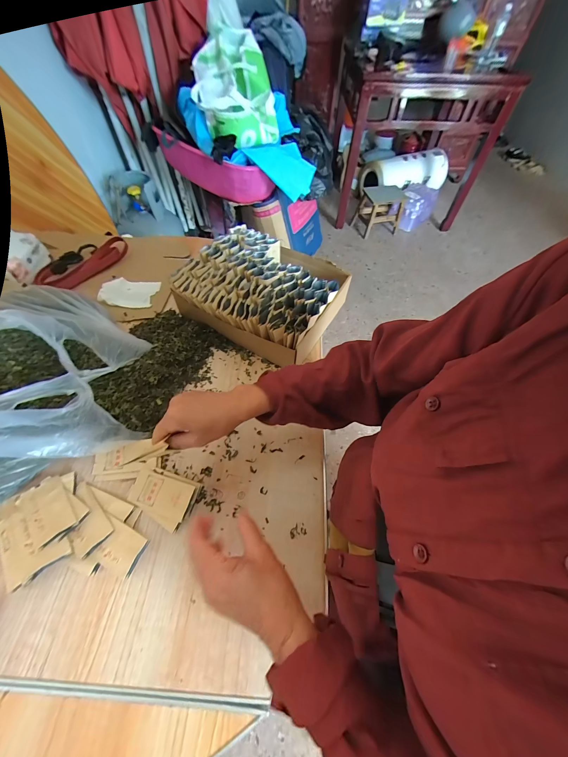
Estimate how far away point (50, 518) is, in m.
0.401
